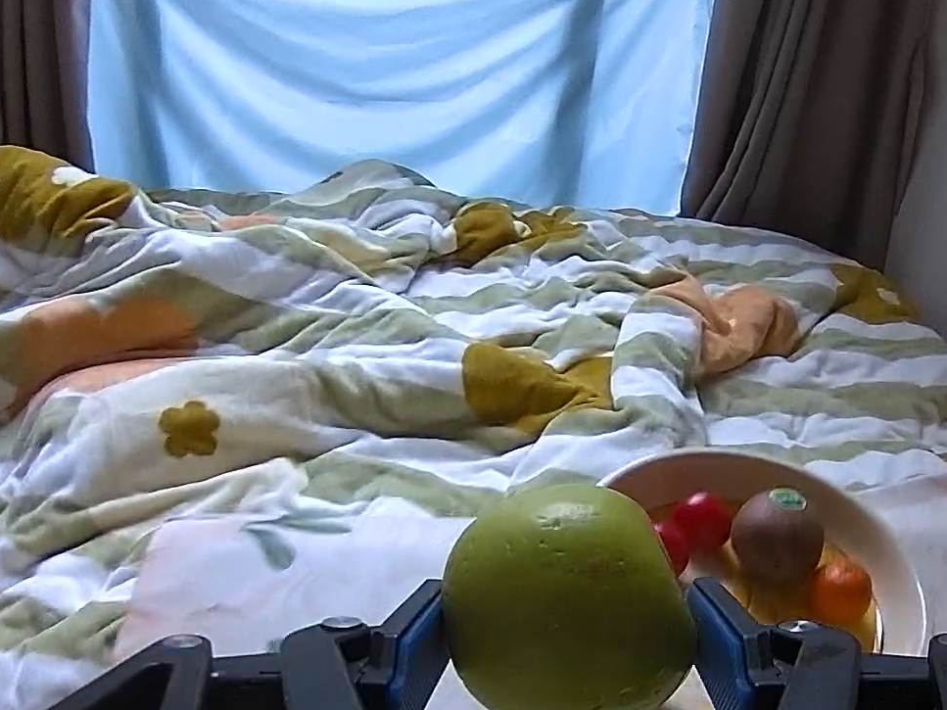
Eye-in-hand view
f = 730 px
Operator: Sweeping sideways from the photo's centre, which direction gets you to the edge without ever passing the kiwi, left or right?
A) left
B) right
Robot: A
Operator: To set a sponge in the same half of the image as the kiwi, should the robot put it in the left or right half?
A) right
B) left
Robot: A
